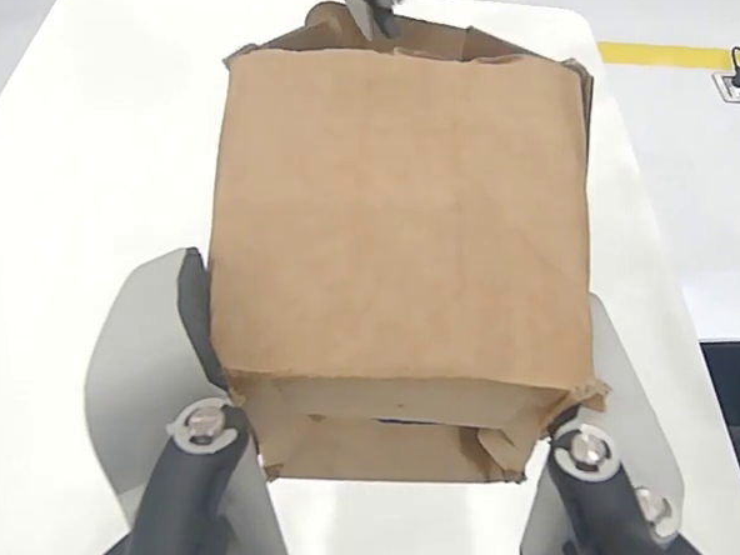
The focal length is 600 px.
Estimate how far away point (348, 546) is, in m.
0.35
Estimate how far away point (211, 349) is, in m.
0.10
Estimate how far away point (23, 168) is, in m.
0.49
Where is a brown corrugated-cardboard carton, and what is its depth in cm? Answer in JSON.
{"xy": [403, 210], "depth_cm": 11.2}
